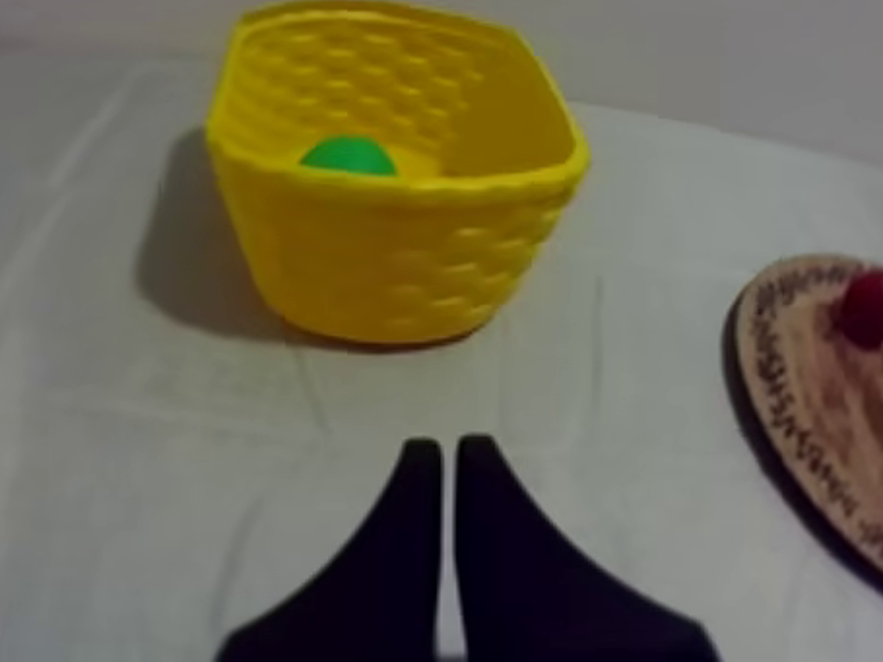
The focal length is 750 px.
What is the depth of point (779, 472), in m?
0.380
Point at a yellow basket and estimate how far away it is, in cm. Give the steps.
Position in the image: (389, 257)
Opposite edges: (207, 140), (562, 207)
Apparent size = √((562 - 207)² + (207 - 140)²) = 361 px
Real size ≈ 17.2 cm
Distance = focal length · real size / apparent size = 750 · 17.2 / 361 = 35.7 cm
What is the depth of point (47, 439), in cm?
31.6
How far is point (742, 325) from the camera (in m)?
0.453
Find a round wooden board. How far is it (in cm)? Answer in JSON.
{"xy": [878, 437], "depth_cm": 41.0}
